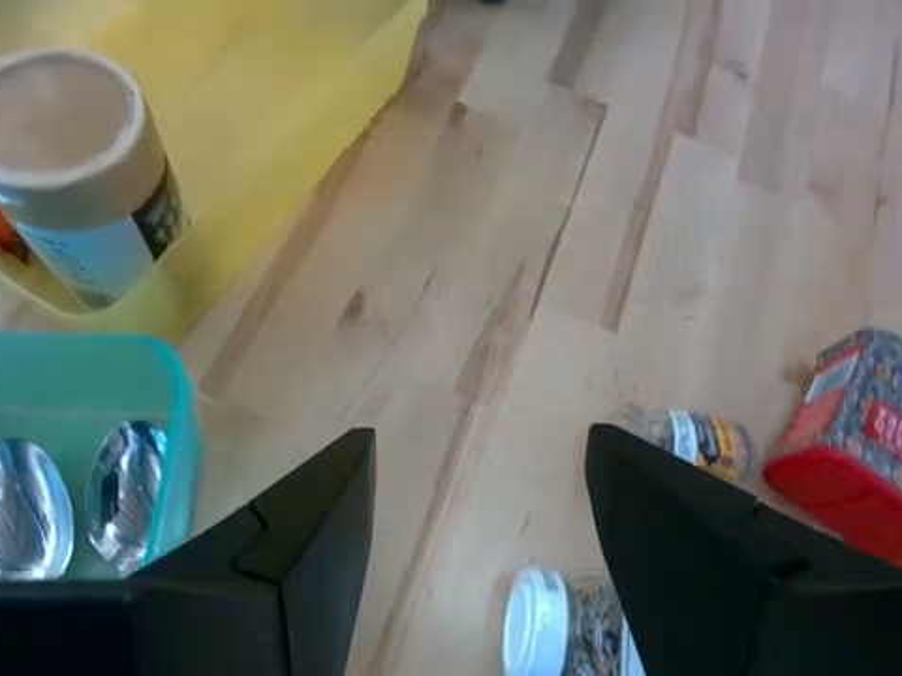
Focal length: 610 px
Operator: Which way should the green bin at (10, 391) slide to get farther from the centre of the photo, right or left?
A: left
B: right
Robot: A
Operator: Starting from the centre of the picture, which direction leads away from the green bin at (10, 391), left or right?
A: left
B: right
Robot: B
